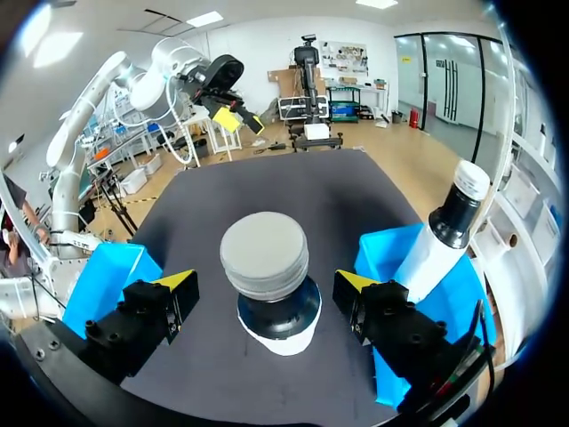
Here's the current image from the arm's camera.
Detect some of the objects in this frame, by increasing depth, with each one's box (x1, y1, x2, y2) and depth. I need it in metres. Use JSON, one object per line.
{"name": "bottle with white cap", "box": [220, 212, 322, 356], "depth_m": 0.076}
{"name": "white storage bin", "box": [120, 168, 148, 195], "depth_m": 2.180}
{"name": "white storage bin", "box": [145, 153, 162, 175], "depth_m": 2.551}
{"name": "red fire extinguisher", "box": [409, 109, 419, 129], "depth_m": 2.804}
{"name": "cardboard box", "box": [268, 68, 326, 98], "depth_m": 3.024}
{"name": "cardboard box", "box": [339, 77, 357, 85], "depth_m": 3.137}
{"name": "blue crate", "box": [332, 104, 356, 116], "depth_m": 3.265}

